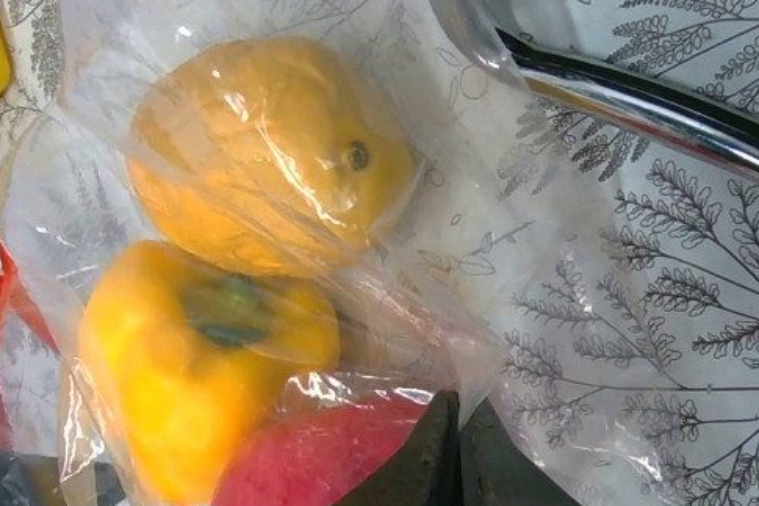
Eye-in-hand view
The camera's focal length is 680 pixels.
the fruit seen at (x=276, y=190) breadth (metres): 0.07
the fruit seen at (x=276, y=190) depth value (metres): 0.16
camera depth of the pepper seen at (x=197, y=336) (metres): 0.18
